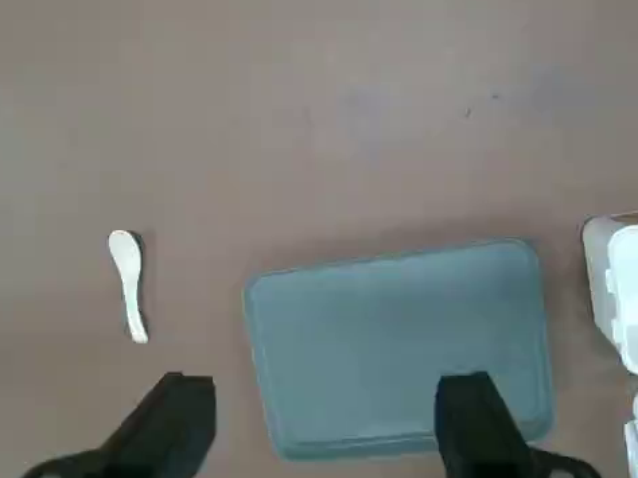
Q: At which pixel can you see the grey tray, and how far away, in inches?
A: column 399, row 349, 24.6 inches
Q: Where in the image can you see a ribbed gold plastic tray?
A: No ribbed gold plastic tray in view
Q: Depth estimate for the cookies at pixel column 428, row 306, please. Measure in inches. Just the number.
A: Not found
Q: I'm wondering how far pixel column 322, row 147 is from pixel column 28, row 186. Measure in inches. Just the number.
A: 14.9
